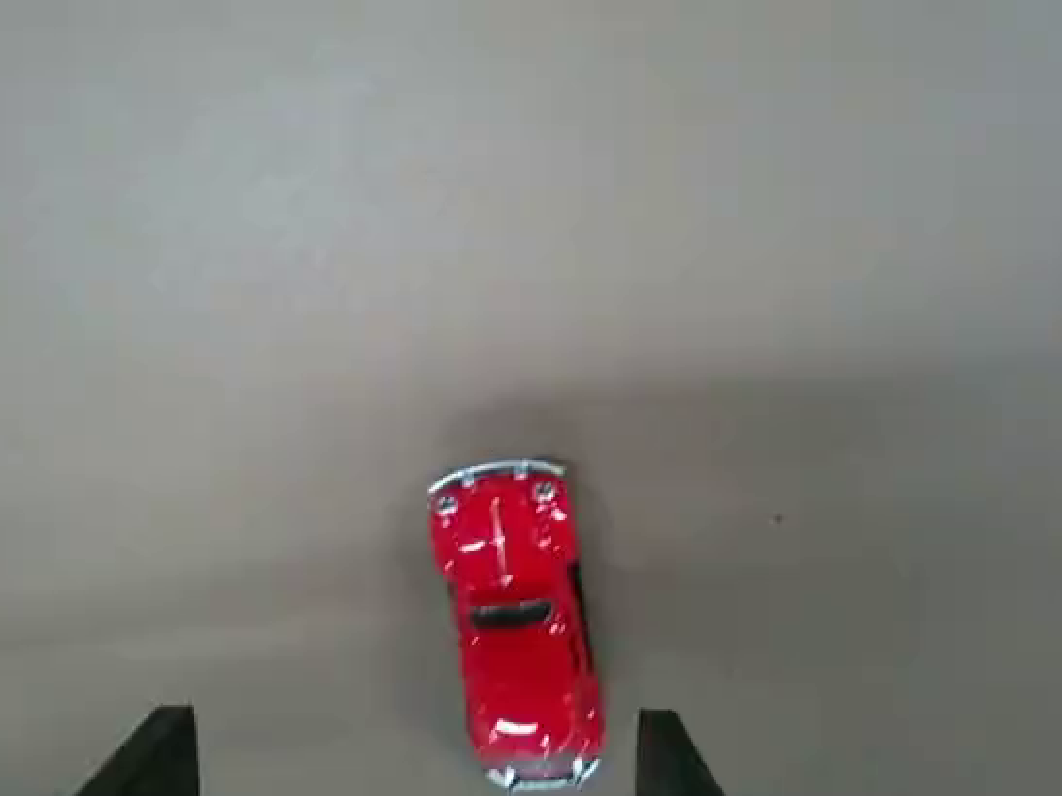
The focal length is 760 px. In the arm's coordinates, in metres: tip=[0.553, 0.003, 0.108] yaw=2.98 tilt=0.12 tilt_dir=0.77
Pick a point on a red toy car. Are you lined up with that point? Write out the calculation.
Red toy car: at (517, 631)
Where the gripper would land: (459, 578)
Offset right in the picture ≈ 0.019 m
Offset up in the picture ≈ -0.015 m
Picture right, in the arm's axes = (cos(yaw), sin(yaw)) = (cos(2.98), sin(2.98)) = (-0.987, 0.161)
Picture up, in the arm's axes = (-sin(yaw), cos(yaw)) = (-0.161, -0.987)
Move = offset right * picture right + offset up * picture up = 0.019 * (-0.987, 0.161) + (-0.015) * (-0.161, -0.987) = (-0.016, 0.018) m
Goal = tip + move = (0.553, 0.003) + (-0.016, 0.018) = (0.537, 0.021) m
Distance to move = sqrt((-0.016)^2 + 0.018^2) = 0.024 m
Lined up (within 0.02 m)? 0.024 >= 0.02, so no
